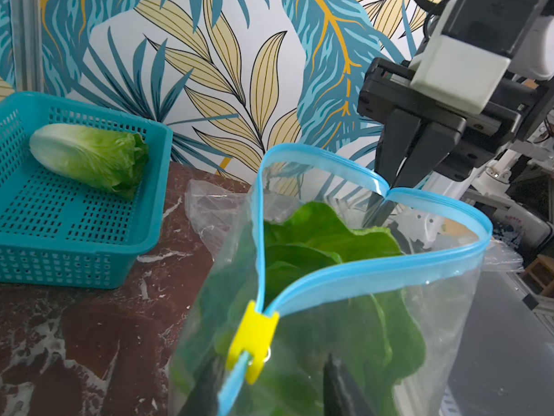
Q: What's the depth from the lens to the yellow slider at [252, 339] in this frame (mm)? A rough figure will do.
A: Roughly 82 mm.
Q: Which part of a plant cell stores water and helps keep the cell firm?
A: The central vacuole
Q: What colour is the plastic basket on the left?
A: The basket is teal.
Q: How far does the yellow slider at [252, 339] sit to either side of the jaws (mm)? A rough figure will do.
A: Roughly 6 mm to the left for the yellow slider at [252, 339].
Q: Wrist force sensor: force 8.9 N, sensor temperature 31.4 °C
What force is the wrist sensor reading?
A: The wrist sensor is reading a force of 8.9 N.
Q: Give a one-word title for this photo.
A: Bagging
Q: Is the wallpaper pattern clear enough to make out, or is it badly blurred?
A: The wallpaper pattern is clear enough to make out.
